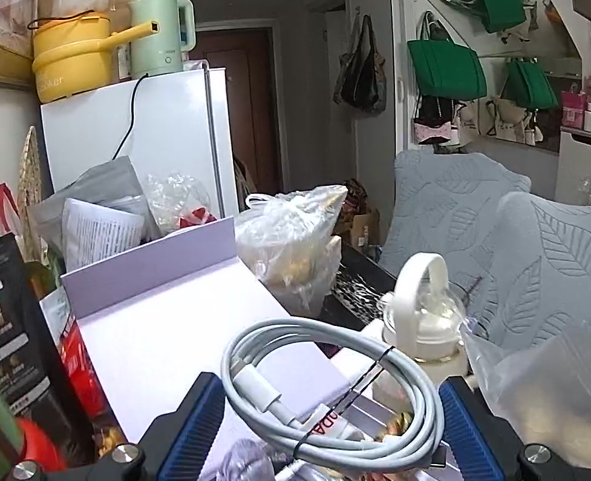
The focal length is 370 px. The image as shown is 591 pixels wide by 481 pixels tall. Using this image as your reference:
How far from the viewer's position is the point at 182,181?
710mm

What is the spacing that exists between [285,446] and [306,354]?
0.297m

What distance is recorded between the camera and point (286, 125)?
12.529ft

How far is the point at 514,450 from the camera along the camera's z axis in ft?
0.217

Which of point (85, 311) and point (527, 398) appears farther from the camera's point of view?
point (85, 311)

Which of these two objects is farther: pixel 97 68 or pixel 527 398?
pixel 97 68

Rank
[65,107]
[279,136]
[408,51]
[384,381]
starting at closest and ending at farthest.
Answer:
[384,381] → [65,107] → [408,51] → [279,136]

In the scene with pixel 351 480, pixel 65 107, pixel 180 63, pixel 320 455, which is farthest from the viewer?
pixel 180 63

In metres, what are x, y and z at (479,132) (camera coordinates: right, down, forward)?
(1.153, -0.721, 2.103)

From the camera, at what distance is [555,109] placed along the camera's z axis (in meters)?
1.991

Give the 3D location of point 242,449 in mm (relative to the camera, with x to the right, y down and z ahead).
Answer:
(-46, 168, 268)

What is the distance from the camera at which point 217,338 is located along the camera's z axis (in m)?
0.379

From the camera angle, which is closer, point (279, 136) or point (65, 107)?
point (65, 107)

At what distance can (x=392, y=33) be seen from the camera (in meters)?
1.769

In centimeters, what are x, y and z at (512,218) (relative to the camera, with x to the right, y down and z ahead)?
(35.2, -4.3, 53.5)

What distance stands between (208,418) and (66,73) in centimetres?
95.8

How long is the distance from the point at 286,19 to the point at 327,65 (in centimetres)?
99.9

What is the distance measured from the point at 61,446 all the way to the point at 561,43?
317.2 centimetres

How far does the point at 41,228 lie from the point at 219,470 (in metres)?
0.464

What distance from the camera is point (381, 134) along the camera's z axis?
2172 millimetres

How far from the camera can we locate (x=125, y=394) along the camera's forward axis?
30.9cm

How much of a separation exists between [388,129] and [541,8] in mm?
1653

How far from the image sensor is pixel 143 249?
1.300 feet
